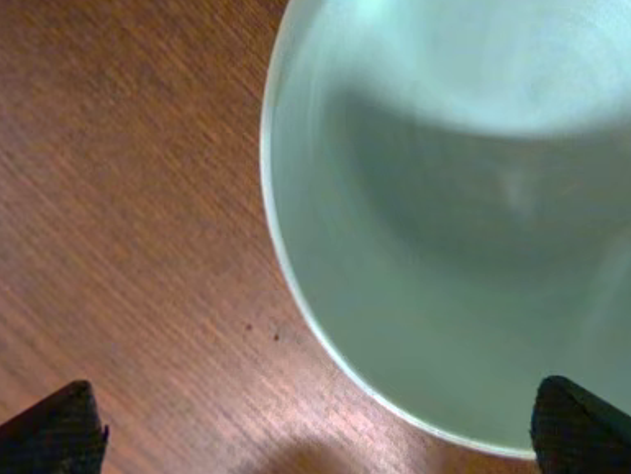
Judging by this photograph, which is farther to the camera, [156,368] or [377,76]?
[156,368]

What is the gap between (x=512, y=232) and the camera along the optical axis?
137 mm

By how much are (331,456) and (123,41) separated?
0.13 m

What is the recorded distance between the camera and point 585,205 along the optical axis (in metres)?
0.14

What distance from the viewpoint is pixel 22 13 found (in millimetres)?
117

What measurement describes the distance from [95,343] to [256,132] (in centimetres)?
7.6

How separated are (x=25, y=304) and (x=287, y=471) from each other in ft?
0.30

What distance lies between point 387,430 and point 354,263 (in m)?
0.07

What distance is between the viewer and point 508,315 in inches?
5.21

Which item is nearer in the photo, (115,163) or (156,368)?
(115,163)

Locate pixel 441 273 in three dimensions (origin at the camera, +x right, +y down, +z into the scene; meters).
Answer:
(0.032, 0.009, 0.136)

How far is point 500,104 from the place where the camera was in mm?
125

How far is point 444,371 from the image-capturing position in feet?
0.38

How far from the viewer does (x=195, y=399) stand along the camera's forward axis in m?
0.16

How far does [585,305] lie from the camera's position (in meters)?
0.13

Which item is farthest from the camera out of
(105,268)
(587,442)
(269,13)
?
(105,268)

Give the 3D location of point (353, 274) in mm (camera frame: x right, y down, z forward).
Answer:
(9, 8, 120)

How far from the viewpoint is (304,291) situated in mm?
97

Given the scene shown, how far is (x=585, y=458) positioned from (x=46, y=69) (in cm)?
13.2

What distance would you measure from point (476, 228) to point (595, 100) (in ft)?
0.14

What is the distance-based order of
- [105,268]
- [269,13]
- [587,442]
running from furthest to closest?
[105,268] → [269,13] → [587,442]

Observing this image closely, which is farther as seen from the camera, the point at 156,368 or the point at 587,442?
the point at 156,368

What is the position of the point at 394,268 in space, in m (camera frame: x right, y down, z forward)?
(0.020, 0.008, 0.132)
